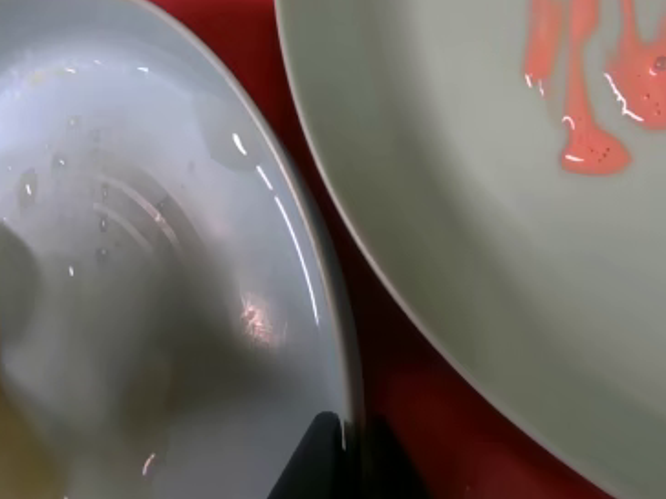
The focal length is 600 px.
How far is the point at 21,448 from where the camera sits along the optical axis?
14.8 centimetres

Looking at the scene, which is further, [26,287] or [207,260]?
[26,287]

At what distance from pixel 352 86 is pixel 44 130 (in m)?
0.089

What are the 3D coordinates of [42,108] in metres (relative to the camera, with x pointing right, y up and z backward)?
(-0.072, 0.035, -0.147)

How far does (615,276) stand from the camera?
0.281 ft

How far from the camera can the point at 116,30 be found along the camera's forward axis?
0.132 meters

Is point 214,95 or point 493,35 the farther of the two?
point 214,95

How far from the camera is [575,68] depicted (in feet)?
0.290

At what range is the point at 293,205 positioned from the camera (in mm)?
112

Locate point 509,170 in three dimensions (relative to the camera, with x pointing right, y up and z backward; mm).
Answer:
(28, 13, -94)

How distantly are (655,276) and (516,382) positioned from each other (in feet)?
0.083

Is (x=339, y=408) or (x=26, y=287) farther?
(x=26, y=287)

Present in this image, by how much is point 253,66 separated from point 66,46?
4.7cm

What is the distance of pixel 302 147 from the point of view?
12.2cm

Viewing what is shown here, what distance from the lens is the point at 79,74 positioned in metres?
0.141

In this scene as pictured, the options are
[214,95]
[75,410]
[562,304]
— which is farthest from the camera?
[75,410]

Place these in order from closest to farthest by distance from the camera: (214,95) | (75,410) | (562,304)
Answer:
(562,304) < (214,95) < (75,410)

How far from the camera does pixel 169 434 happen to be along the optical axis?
0.129 m

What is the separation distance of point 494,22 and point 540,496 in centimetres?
7.7

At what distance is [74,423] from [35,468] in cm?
1.6

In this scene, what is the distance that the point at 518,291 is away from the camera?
91 mm

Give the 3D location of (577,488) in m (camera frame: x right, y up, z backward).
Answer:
(0.038, -0.037, -0.092)
